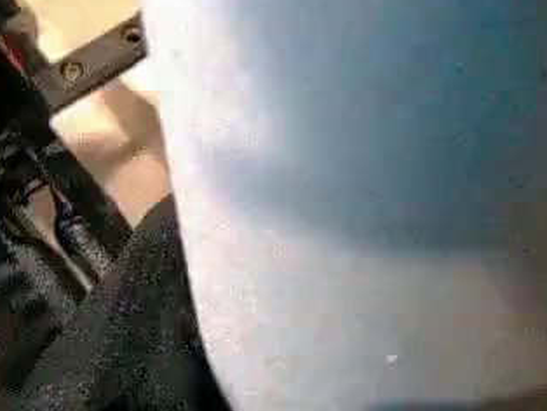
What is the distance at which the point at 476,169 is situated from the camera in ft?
0.155

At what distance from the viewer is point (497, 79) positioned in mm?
42

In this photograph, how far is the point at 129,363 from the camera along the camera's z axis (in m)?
0.074

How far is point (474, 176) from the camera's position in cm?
4.8

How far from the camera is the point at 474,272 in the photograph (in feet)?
0.177

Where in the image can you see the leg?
[366, 77]
